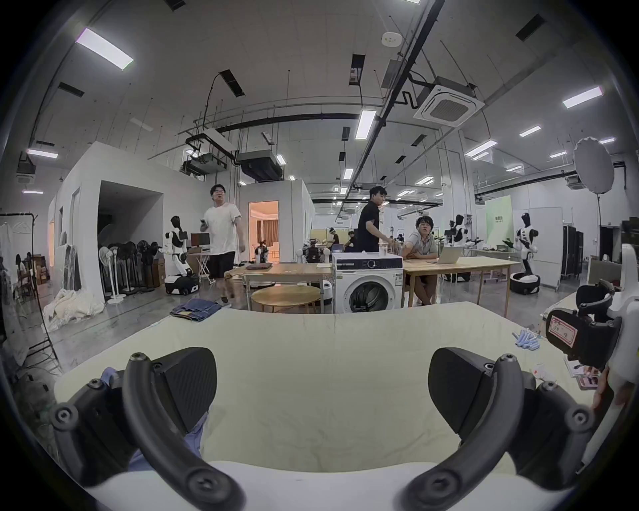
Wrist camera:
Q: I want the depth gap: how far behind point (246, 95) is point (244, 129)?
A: about 1.59 meters
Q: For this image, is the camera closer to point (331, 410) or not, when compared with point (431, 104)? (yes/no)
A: yes
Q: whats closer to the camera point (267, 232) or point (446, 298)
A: point (446, 298)
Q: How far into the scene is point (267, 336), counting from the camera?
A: about 0.79 meters
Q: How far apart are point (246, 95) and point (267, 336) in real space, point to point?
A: about 5.96 meters
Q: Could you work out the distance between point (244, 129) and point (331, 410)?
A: about 7.43 meters
